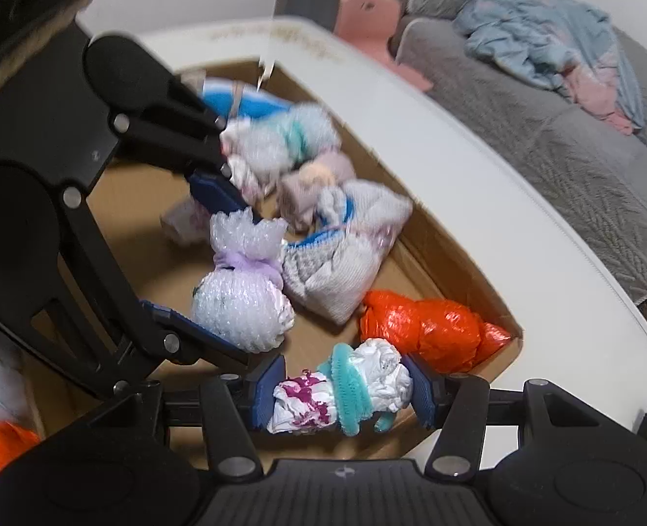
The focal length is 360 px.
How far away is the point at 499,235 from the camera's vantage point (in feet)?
0.934

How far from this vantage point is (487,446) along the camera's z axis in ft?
0.567

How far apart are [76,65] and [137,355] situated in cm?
10.5

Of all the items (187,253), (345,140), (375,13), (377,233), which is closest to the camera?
(377,233)

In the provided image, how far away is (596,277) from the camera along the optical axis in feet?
0.927

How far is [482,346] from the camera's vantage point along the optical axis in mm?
172

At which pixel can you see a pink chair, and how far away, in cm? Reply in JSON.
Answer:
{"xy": [371, 17], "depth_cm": 96.1}

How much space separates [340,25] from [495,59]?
475 mm

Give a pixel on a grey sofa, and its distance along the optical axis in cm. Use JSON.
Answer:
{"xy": [566, 139], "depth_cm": 78.3}

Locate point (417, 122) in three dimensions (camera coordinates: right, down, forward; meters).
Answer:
(0.104, -0.158, 0.373)

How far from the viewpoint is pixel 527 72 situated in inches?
33.51

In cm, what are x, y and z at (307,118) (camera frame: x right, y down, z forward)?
(-1.3, -10.5, 24.7)

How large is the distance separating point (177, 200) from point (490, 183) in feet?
0.947

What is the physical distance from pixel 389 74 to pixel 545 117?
2.172 ft

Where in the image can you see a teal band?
(346, 393)

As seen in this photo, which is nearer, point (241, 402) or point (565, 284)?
point (241, 402)

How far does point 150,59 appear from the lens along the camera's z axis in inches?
5.00

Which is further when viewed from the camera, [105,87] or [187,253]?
[187,253]

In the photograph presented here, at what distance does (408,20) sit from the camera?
3.362 ft

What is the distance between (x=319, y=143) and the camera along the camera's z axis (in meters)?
0.242
